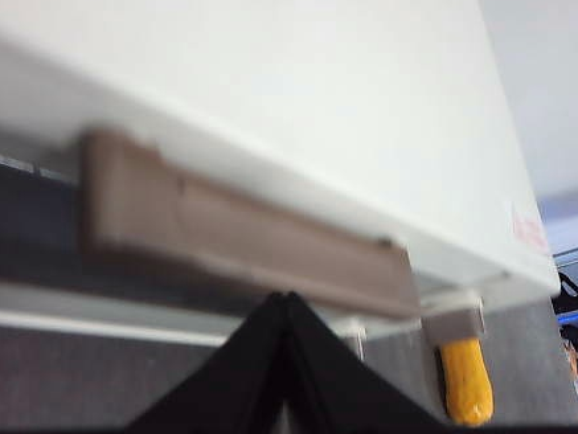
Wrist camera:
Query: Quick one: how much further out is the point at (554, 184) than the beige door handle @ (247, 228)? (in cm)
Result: 105.2 centimeters.
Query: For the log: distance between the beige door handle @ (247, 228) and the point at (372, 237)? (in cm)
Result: 6.5 centimeters.
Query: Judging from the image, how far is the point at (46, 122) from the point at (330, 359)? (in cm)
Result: 8.0 centimeters.
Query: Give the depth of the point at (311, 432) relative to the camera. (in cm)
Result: 9.3 centimeters.
